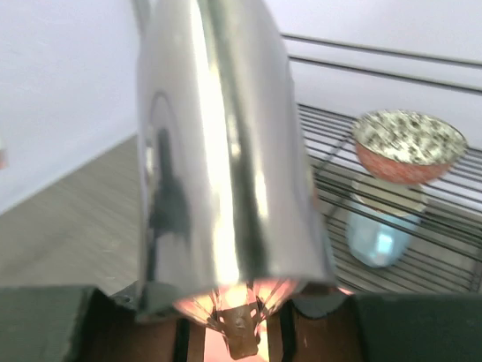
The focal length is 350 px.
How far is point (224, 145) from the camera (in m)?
0.069
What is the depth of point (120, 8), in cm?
73.3
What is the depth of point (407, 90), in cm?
54.1
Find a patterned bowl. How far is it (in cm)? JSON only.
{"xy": [404, 147], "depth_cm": 42.2}
